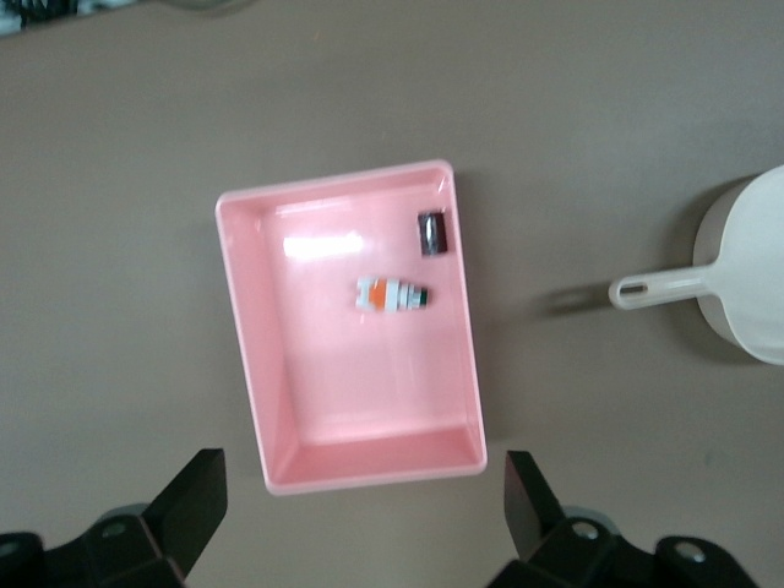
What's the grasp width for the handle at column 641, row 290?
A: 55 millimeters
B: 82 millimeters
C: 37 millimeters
C: 37 millimeters
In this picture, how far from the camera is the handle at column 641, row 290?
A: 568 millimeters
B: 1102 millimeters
A: 568 millimeters
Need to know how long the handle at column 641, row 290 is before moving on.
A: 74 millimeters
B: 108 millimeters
B: 108 millimeters
